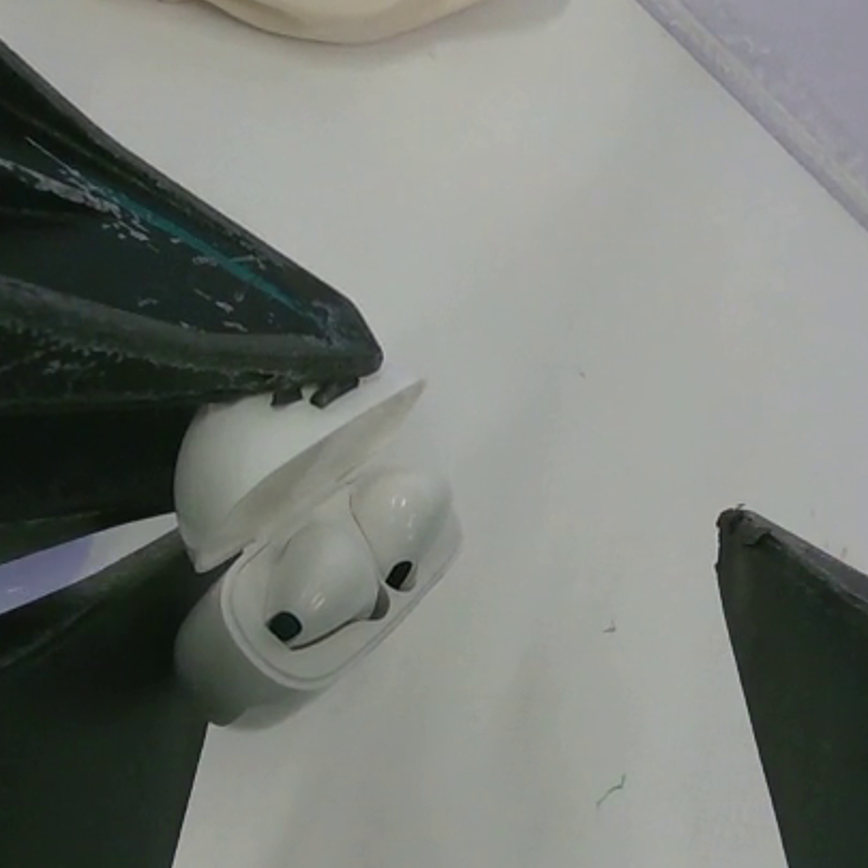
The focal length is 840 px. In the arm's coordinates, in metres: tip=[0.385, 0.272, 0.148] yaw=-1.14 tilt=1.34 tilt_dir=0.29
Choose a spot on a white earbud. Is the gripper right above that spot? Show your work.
White earbud: pixel (393, 521)
Spot straight below the gripper: (255, 637)
Offset right in the image ≈ -0.027 m (as if seen from straight overhead; perspective puts the point's pixel right of the landing spot)
Offset up in the image ≈ -0.010 m (as if seen from straight overhead; perspective puts the point's pixel above the landing spot)
Image right, in the arm's axes = (cos(yaw), sin(yaw)) = (cos(-1.14), sin(-1.14)) = (0.418, -0.909)
Image up, in the arm's axes = (-sin(yaw), cos(yaw)) = (0.909, 0.418)
Move = offset right * image right + offset up * image up = -0.027 * (0.418, -0.909) + (-0.010) * (0.909, 0.418) = (-0.020, 0.020) m
Target = tip + move = (0.385, 0.272) + (-0.020, 0.020) = (0.365, 0.292) m
Length of the move = sqrt((-0.020)^2 + 0.020^2) = 0.028 m
Lined up (within 0.02 m)? 0.028 >= 0.02, so no
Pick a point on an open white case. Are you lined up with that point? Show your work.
Open white case: pixel (307, 577)
Spot straight below the gripper: (255, 637)
Offset right in the image ≈ -0.040 m (as if seen from straight overhead; perspective puts the point's pixel right of the landing spot)
Offset up in the image ≈ -0.020 m (as if seen from straight overhead; perspective puts the point's pixel above the landing spot)
Image right, in the arm's axes = (cos(yaw), sin(yaw)) = (cos(-1.14), sin(-1.14)) = (0.418, -0.909)
Image up, in the arm's axes = (-sin(yaw), cos(yaw)) = (0.909, 0.418)
Move = offset right * image right + offset up * image up = -0.040 * (0.418, -0.909) + (-0.020) * (0.909, 0.418) = (-0.035, 0.028) m
Target = tip + move = (0.385, 0.272) + (-0.035, 0.028) = (0.350, 0.300) m
Length of the move = sqrt((-0.035)^2 + 0.028^2) = 0.045 m
Lined up (within 0.02 m)? 0.045 >= 0.02, so no
